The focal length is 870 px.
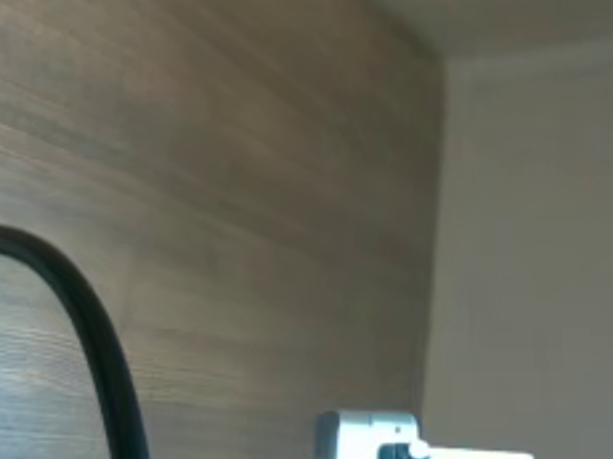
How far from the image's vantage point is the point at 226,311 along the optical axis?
0.642 meters

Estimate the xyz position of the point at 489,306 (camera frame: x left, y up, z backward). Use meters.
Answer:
(-0.179, -0.079, -0.909)

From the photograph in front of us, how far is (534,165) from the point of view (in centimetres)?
91.2

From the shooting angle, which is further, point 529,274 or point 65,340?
point 529,274

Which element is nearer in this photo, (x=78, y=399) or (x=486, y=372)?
(x=78, y=399)

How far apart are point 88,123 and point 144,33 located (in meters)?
0.084

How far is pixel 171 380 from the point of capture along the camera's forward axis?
0.586 metres

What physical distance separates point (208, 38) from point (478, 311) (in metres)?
0.433

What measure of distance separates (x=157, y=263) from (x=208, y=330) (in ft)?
0.242

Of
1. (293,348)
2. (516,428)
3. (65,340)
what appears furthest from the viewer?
(516,428)

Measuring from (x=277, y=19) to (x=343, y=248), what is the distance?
21.0cm

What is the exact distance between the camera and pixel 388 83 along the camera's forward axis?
2.866ft

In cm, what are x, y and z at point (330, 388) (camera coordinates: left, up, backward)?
(-1.9, -14.1, -76.5)

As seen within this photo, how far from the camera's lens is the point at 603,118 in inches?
34.95

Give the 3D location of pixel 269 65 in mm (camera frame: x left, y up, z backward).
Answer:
(33, 129, -700)

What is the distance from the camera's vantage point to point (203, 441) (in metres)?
0.612

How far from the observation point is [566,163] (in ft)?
2.944

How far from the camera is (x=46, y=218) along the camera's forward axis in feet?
1.621

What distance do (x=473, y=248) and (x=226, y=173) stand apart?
1.206 feet

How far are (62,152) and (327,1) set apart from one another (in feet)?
1.146

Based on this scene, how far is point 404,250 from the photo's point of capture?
0.897m

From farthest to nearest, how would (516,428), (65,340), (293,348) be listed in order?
(516,428)
(293,348)
(65,340)
